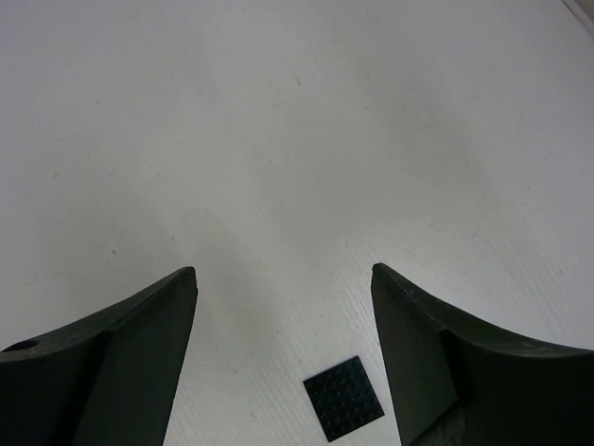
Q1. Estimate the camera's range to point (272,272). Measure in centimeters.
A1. Around 30.4 centimeters.

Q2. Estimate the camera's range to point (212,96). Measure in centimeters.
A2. Around 33.3 centimeters.

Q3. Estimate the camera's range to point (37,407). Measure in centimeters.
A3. Around 5.8 centimeters.

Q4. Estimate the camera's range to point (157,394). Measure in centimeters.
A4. Around 10.5 centimeters.

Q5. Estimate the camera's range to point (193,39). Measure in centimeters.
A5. Around 34.4 centimeters.

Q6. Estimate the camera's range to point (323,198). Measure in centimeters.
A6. Around 31.8 centimeters.

